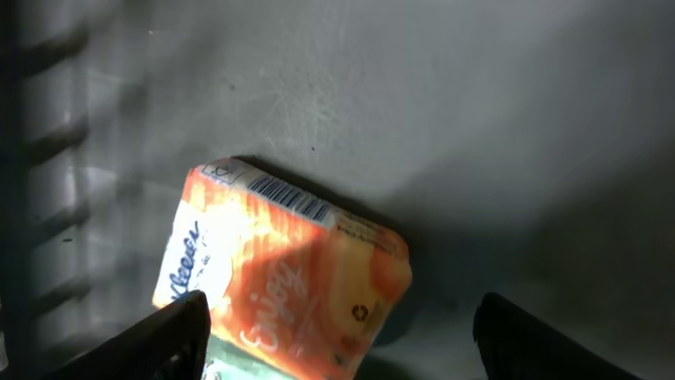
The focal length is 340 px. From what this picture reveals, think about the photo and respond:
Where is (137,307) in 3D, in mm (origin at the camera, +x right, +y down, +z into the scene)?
(-90, 52, 150)

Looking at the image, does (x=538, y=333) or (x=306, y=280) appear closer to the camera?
(x=538, y=333)

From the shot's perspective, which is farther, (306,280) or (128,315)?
(128,315)

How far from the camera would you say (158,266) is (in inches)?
5.65

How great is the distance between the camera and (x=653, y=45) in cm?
9.4

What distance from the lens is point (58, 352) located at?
0.160 m

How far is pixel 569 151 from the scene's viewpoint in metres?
0.104

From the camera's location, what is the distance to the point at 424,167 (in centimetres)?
11.4

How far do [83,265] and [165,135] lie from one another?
0.075 metres

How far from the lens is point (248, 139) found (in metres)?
0.124

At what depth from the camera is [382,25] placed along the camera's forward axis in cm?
10.7

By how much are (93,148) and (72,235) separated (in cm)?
4.2

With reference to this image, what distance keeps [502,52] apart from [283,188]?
80 mm

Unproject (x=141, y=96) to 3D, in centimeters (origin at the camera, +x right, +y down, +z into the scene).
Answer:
(-7.5, -3.5, 12.8)

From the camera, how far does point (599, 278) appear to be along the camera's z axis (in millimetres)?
110

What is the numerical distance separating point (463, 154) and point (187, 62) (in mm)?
101

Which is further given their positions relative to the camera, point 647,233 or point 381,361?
point 381,361

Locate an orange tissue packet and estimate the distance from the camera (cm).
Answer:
(285, 277), 10.5 cm
